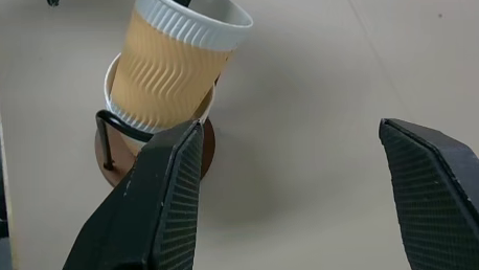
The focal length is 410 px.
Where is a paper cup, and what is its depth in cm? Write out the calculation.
Pixel: (179, 47)
Edges: (126, 40), (218, 73)
Apparent size = sqrt((218 - 126)^2 + (73 - 40)^2) = 98 px
Real size: about 5.9 cm
Distance from the camera = focal length * real size / apparent size = 410 * 5.9 / 98 = 24.7 cm
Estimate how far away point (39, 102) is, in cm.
36.4
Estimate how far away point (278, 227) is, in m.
0.360
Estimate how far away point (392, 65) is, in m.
0.481
